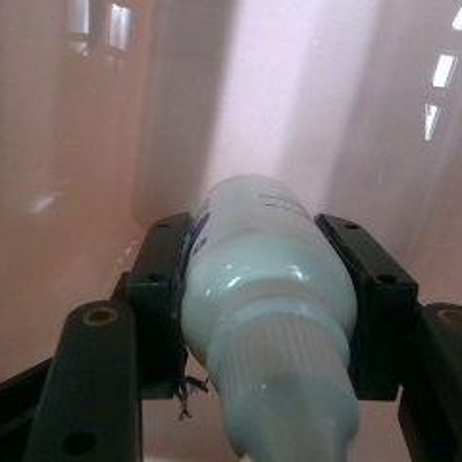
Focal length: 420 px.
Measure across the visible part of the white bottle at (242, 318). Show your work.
Physical size ≈ 3.1 cm
Endpoints: (181, 320), (355, 317)
Size in the image = √((355 − 181)² + (320 − 317)²) = 174 px
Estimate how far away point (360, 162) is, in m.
0.190
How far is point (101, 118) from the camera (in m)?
0.184
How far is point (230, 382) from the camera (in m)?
0.060
